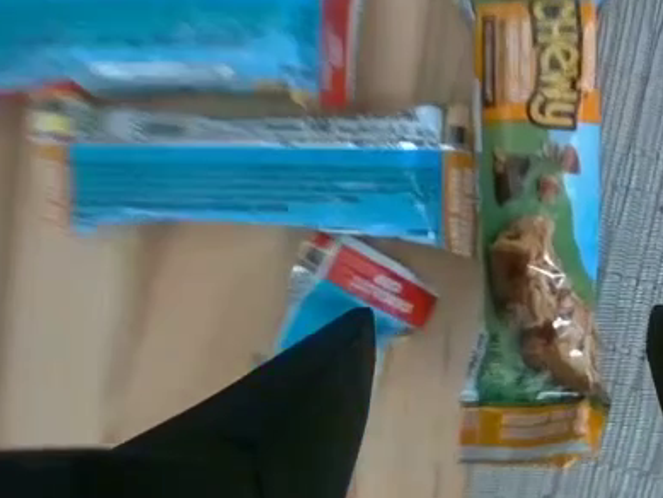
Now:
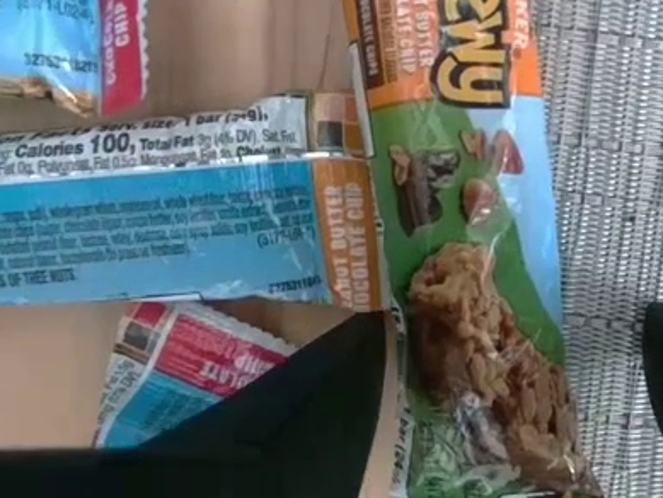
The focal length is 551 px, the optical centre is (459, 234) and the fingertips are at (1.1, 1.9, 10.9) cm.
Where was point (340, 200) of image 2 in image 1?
[458, 179]
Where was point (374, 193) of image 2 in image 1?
[478, 176]
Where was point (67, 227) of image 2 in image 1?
[284, 178]
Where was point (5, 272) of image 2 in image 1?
[246, 202]
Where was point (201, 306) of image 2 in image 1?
[357, 240]
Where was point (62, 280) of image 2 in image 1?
[279, 211]
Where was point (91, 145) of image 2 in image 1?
[307, 127]
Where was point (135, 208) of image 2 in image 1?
[329, 168]
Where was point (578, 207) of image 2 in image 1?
[623, 196]
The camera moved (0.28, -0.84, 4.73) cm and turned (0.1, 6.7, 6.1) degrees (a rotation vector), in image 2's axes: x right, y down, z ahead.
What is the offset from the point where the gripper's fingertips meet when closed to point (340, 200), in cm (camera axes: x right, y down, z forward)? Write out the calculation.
In image 1: (458, 179)
Lens distortion: small
Without the rotation = (458, 179) rotated by (-0.1, -6.7, -6.1) degrees = (388, 183)
Disparity in x = 388 - 340 = 48 px
Pixels from centre = 388 - 459 = -71 px
Depth = (focal length * move right - pixels from centre * move ahead) / disparity = (551 * 0.28 - (-71) * 4.73) / 48 = (154.28 - (-335.83)) / 48 = 490.11 / 48 = 10.2 cm
Right of the camera = (x - centre x) * depth / focal length = (340 - 459) * 10.2 / 551 = -2.2 cm
Down from the camera = (y - centre y) * depth / focal length = (200 - 234) * 10.2 / 551 = -0.6 cm
Offset = (right, down, depth) - fingertips = (-2.2, -0.6, 10.2) - (1.1, 1.9, 10.9) = (-3.3, -2.5, -0.7) cm
Is that point where the fingertips would close? no
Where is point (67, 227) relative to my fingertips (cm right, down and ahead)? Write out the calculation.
In image 1: (284, 178)
Lens distortion: small
Without the rotation = (284, 178) rotated by (-0.1, -6.7, -6.1) degrees = (205, 200)
Disparity in x = 205 - 67 = 138 px
Pixels from centre = 205 - 459 = -254 px
Depth = (focal length * move right - pixels from centre * move ahead) / disparity = (551 * 0.28 - (-254) * 4.73) / 138 = (154.28 - (-1201.42)) / 138 = 1355.7 / 138 = 9.8 cm
Right of the camera = (x - centre x) * depth / focal length = (67 - 459) * 9.8 / 551 = -7.0 cm
Down from the camera = (y - centre y) * depth / focal length = (227 - 234) * 9.8 / 551 = -0.1 cm
Offset = (right, down, depth) - fingertips = (-7.0, -0.1, 9.8) - (1.1, 1.9, 10.9) = (-8.1, -2.0, -1.1) cm
Is that point where the fingertips would close? no
